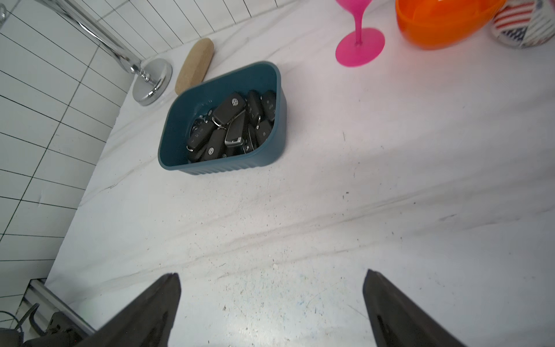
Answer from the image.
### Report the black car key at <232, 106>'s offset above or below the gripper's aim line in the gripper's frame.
Up by 3.0 cm

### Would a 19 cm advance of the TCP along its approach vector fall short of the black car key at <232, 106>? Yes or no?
Yes

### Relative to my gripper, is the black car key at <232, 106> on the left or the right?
Left

